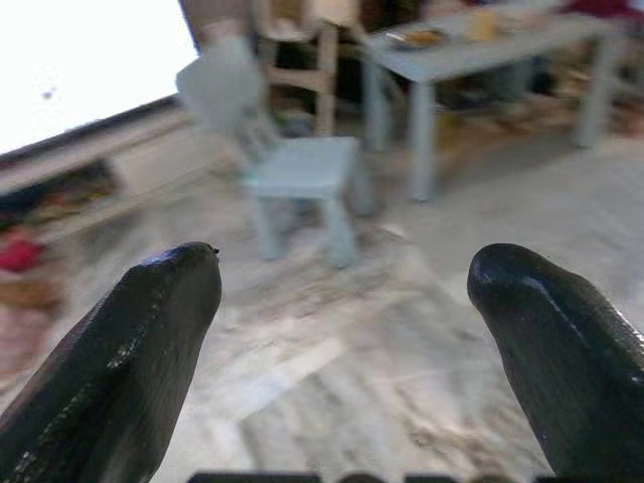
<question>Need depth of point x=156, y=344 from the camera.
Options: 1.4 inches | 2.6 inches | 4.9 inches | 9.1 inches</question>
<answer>2.6 inches</answer>
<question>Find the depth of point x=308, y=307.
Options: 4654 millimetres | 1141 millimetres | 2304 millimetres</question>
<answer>1141 millimetres</answer>
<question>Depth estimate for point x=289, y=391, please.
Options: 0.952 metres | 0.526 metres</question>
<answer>0.952 metres</answer>
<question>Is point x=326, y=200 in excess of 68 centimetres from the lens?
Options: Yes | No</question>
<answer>Yes</answer>
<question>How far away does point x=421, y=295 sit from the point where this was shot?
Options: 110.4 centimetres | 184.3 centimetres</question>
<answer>110.4 centimetres</answer>
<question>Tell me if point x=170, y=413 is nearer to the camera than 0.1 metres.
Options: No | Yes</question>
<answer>Yes</answer>
